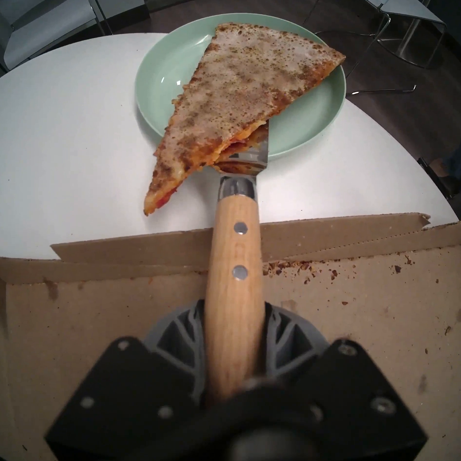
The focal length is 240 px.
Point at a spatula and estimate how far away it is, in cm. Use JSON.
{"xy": [235, 263], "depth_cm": 11.1}
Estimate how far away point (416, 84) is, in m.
1.172
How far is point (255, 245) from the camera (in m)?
0.120
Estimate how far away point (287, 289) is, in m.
0.163
